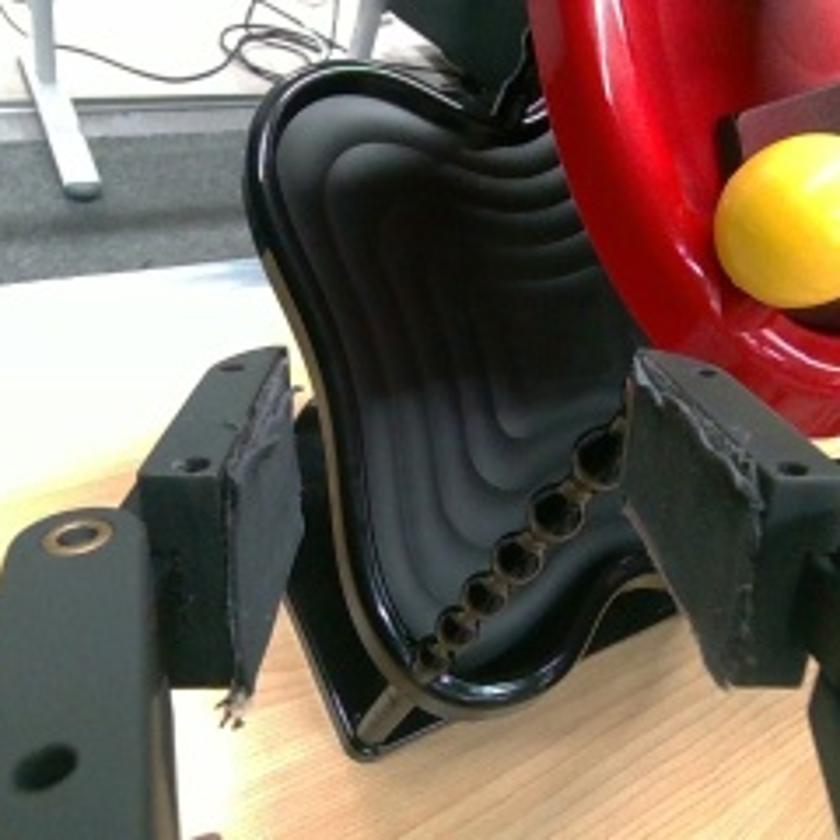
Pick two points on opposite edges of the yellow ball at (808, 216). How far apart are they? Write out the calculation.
Actual size: about 3.1 cm
Edge pixels: (808, 134), (808, 306)
Size in the image = 306 - 134 = 172 px
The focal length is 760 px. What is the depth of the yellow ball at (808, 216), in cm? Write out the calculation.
Depth = focal length * actual size / size in the image = 760 * 3.1 / 172 = 13.7 cm
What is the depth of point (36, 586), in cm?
6.6
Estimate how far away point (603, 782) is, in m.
0.42
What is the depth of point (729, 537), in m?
0.08
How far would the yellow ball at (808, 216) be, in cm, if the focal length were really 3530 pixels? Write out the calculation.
Depth = focal length * actual size / size in the image = 3530 * 3.1 / 172 = 63.6 cm
